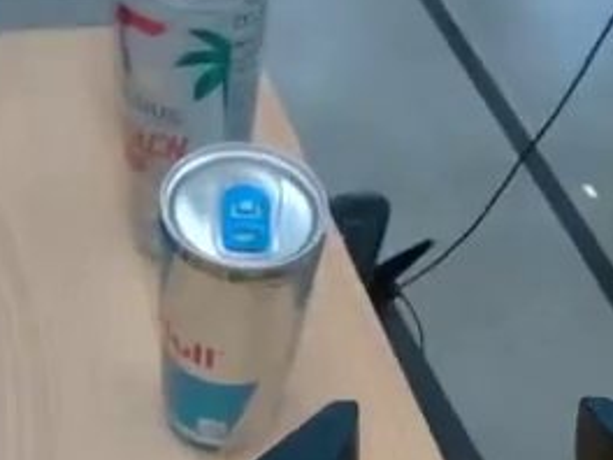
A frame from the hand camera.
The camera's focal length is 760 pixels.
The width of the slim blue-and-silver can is 5 centimetres.
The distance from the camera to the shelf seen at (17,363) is 33 centimetres.
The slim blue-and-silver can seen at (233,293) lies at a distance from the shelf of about 15 centimetres.
